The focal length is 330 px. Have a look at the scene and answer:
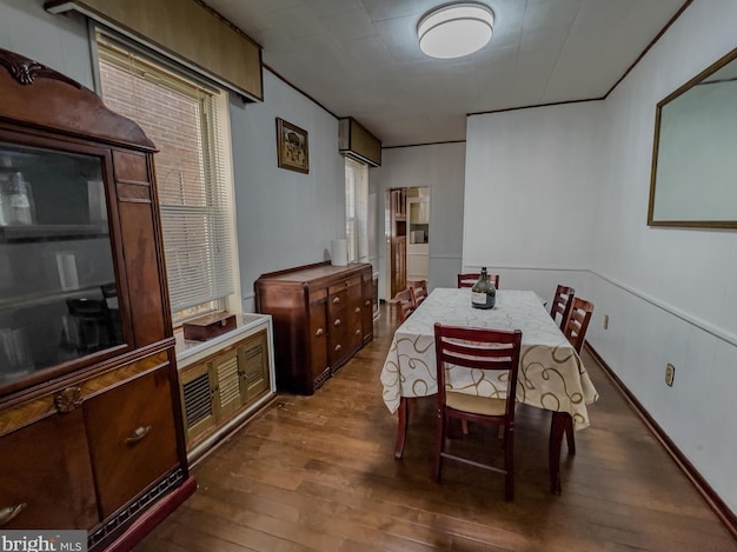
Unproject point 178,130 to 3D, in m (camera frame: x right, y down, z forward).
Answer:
(-1.21, -0.92, 2.13)

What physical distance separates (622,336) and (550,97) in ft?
8.36

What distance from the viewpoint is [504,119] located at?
12.9ft

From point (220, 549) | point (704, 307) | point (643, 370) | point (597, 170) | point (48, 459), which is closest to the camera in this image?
point (48, 459)

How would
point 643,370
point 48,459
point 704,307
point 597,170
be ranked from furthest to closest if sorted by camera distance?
point 597,170 → point 643,370 → point 704,307 → point 48,459

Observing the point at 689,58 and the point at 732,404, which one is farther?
the point at 689,58

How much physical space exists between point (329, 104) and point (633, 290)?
341 cm

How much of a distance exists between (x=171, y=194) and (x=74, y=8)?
0.90 meters

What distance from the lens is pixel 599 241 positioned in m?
3.57

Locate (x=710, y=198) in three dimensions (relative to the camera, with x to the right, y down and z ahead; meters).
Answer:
(1.81, -0.41, 1.74)

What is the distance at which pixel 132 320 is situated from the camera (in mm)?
1435

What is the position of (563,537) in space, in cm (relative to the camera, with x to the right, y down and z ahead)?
(86, 116, 145)

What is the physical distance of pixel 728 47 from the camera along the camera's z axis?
1648 mm

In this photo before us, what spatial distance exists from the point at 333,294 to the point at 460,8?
2.26 meters

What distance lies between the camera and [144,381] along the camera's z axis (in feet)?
4.88

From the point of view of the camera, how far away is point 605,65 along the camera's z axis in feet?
9.35

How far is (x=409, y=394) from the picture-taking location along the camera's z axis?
1.87 meters

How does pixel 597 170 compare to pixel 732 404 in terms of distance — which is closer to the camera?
pixel 732 404

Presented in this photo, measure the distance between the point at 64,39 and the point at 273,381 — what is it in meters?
2.34

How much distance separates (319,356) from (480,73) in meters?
2.89

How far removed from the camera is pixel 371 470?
1.90 m

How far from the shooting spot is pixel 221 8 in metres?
2.07

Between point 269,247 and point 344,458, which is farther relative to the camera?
point 269,247
